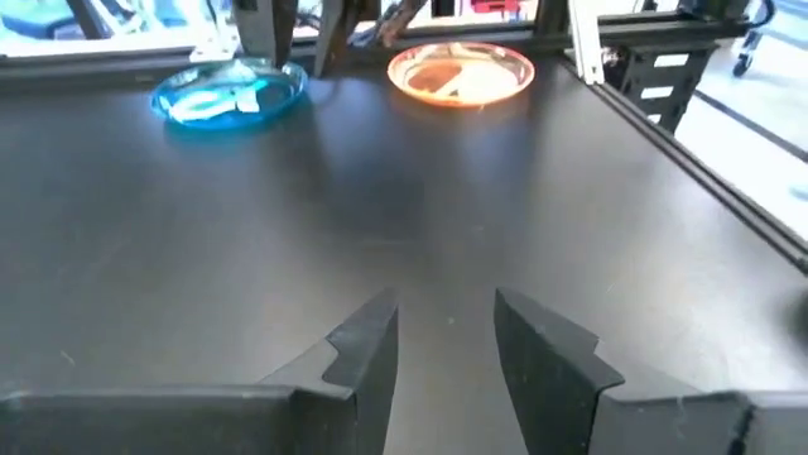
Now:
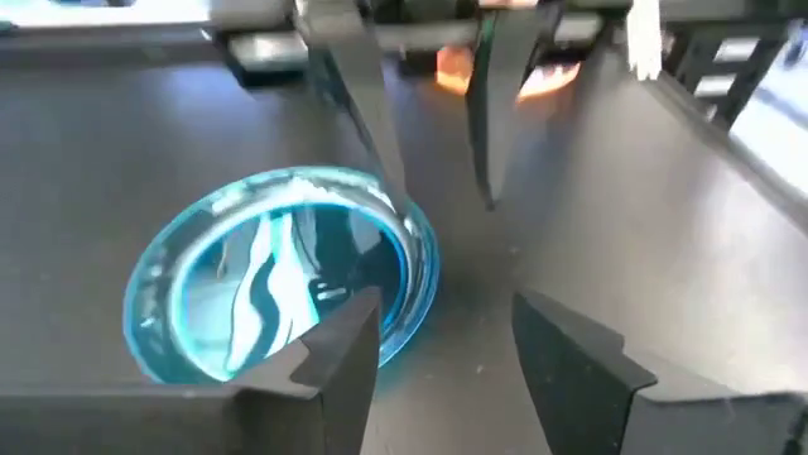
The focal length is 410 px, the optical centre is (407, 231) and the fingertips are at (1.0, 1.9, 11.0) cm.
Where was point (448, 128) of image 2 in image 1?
[416, 128]
